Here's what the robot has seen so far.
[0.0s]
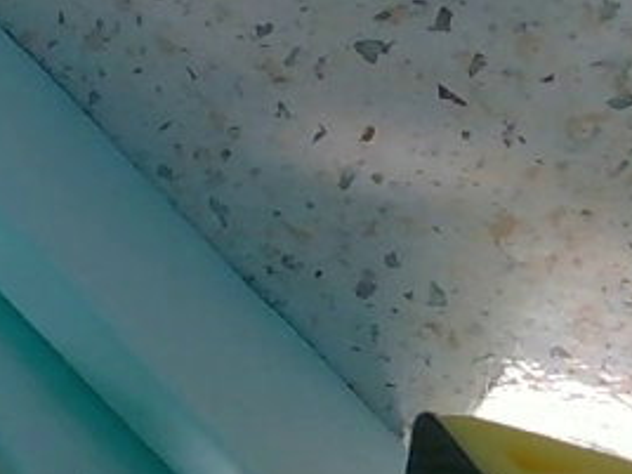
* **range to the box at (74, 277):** 4.0 inches
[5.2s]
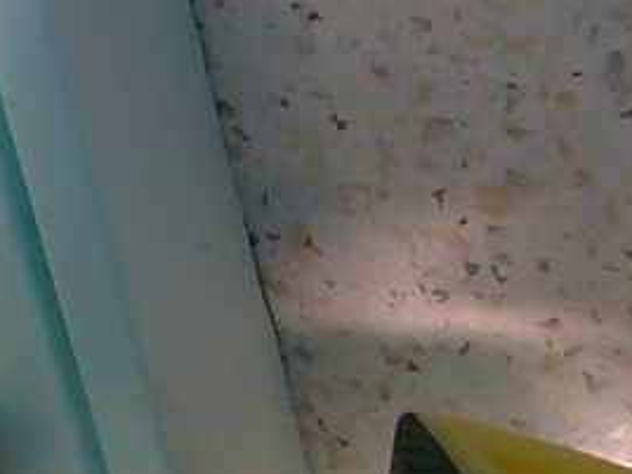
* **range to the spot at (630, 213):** 4.3 inches
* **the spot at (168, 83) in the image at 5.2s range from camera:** 4.1 inches
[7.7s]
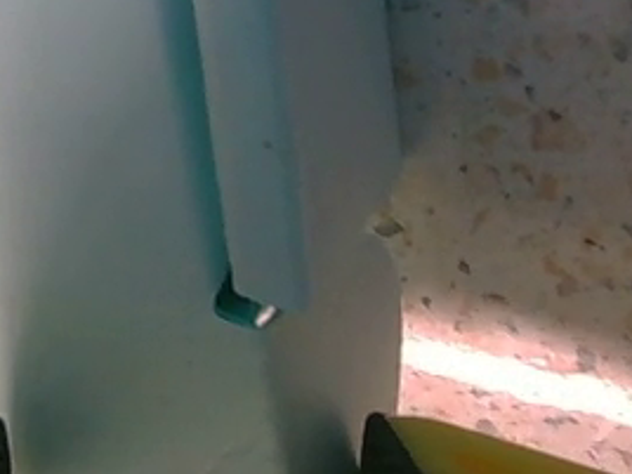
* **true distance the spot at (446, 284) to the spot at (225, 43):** 2.1 inches
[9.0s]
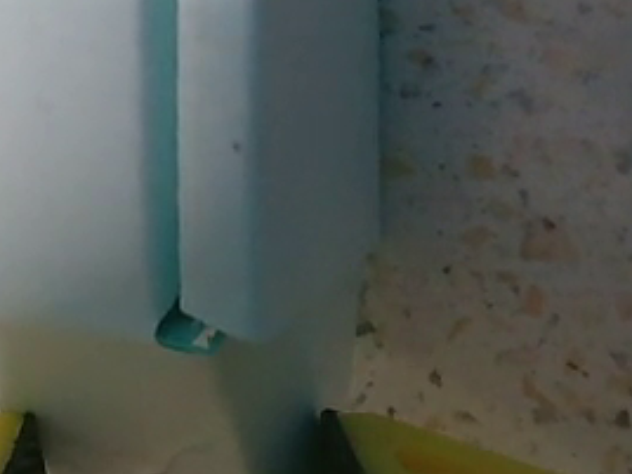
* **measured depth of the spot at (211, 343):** 2.9 inches
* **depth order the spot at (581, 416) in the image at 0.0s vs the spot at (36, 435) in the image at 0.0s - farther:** The spot at (581, 416) in the image at 0.0s
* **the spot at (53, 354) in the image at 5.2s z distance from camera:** 3.5 inches
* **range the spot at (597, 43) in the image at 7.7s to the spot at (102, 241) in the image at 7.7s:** 2.2 inches
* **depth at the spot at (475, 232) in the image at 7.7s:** 4.4 inches
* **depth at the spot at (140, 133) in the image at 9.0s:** 2.7 inches
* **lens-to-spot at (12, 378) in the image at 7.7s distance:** 3.8 inches
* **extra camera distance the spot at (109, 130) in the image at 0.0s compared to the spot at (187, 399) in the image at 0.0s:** 1.1 inches
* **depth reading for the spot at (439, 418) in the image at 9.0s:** 4.3 inches
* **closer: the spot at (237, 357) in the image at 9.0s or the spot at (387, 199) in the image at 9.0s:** The spot at (237, 357) in the image at 9.0s
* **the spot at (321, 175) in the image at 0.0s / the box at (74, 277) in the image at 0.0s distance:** 1.7 inches
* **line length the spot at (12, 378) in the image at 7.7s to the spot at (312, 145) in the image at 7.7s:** 1.7 inches
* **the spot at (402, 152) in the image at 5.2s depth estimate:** 4.5 inches
